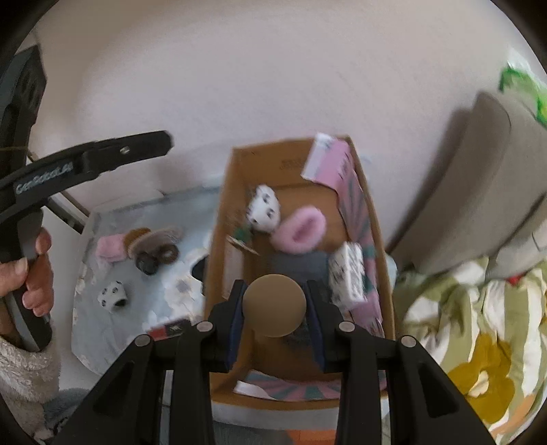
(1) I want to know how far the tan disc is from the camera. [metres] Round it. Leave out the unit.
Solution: 0.10
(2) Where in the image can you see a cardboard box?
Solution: column 236, row 178
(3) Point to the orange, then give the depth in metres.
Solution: not found
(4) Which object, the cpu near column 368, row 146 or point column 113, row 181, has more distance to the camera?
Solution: no cpu visible
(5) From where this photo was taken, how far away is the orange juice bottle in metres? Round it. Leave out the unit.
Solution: orange juice bottle not found
